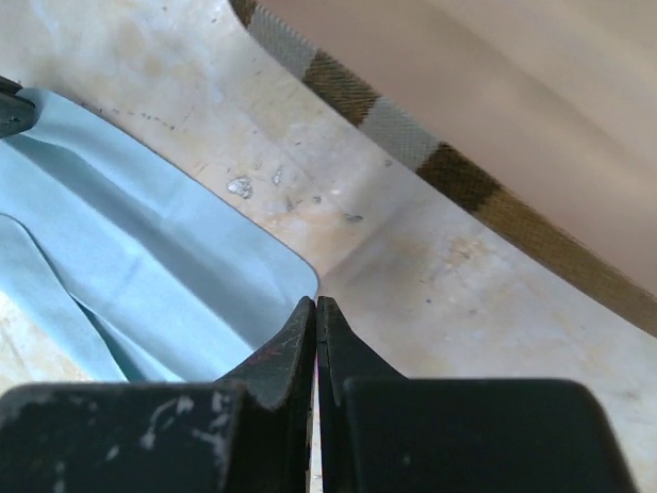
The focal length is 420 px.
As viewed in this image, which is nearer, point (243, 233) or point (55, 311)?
point (243, 233)

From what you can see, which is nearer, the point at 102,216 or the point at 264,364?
the point at 264,364

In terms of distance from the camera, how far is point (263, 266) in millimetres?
161

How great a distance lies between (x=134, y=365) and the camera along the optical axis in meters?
0.181

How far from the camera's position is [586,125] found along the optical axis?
13.2 cm

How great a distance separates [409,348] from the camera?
16.1 cm

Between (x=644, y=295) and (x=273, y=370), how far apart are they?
0.083 meters

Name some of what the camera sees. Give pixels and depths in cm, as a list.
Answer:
- cloth (129,224): 16.5 cm
- brown-striped case (399,125): 9.1 cm

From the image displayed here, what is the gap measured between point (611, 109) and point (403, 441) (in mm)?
142

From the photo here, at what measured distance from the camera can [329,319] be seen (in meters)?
0.116

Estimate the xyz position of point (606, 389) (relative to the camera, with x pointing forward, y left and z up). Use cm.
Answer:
(15.3, -10.4, -5.3)

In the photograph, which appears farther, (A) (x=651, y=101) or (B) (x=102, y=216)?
(B) (x=102, y=216)

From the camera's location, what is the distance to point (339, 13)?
0.443 feet

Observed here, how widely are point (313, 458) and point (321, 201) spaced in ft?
0.313

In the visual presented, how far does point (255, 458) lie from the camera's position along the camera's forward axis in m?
0.036

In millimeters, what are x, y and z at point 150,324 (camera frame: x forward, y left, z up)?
(175, 75, -33)

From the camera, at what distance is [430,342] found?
0.159 meters

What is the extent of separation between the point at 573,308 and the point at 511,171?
54 mm
